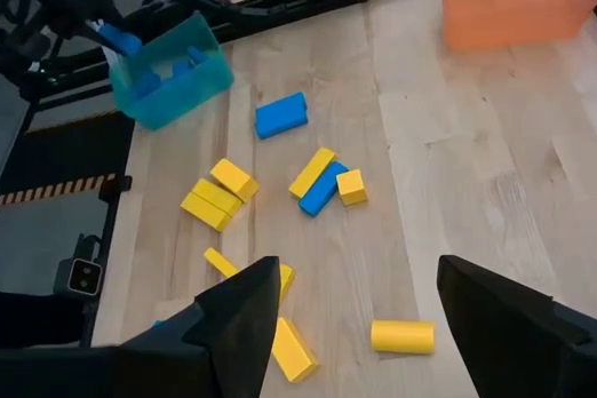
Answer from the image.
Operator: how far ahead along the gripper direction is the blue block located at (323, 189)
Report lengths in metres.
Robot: Roughly 0.350 metres
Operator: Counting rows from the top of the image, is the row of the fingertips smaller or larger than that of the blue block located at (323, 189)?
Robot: Larger
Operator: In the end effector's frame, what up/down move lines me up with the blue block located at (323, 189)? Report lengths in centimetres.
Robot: 8.7 centimetres down
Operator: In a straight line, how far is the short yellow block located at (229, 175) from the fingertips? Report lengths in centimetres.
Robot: Roughly 41.9 centimetres
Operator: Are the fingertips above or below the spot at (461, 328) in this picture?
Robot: Above
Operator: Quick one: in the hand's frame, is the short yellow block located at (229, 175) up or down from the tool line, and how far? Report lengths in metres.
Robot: 0.079 metres down
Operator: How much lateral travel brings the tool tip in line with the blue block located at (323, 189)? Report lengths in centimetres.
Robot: 1.5 centimetres left
